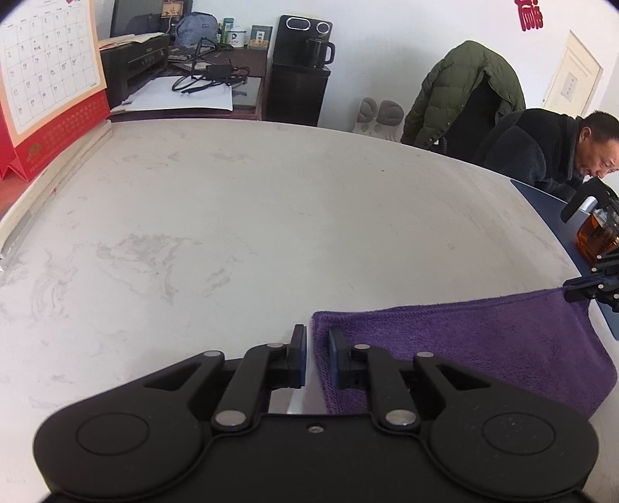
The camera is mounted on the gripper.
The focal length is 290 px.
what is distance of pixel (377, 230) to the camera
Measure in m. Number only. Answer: 0.265
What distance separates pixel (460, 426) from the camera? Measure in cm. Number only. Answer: 5.2
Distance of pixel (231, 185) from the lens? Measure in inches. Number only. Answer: 10.5
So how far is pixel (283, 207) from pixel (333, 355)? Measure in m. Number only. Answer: 0.174
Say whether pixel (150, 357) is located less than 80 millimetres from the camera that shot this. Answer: No
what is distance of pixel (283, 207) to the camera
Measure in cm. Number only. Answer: 25.8
